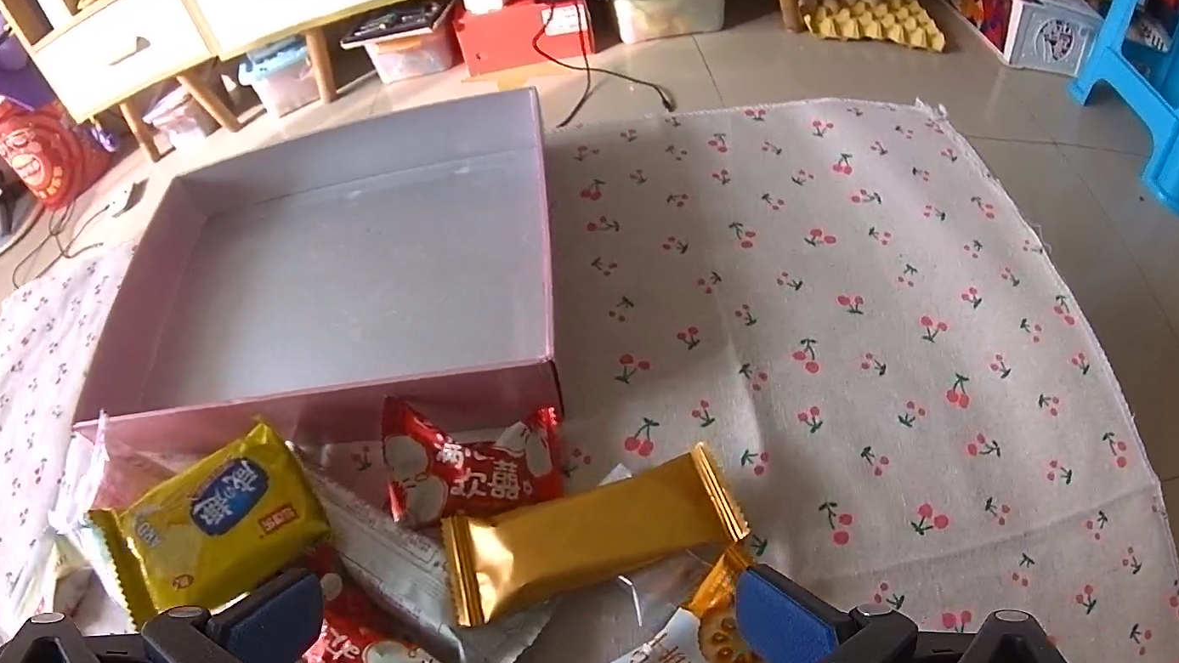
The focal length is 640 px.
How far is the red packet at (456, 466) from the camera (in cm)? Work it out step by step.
Physical span ~ 7.0 cm
Edge pixels: (384, 463), (561, 471)
Span in pixels = sqrt((561 - 384)**2 + (471 - 463)**2) = 177 px
Depth = focal length * physical span / span in pixels = 640 * 7.0 / 177 = 25.3 cm
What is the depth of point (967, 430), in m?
0.232
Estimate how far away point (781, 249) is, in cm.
29.8
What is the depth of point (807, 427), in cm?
25.1
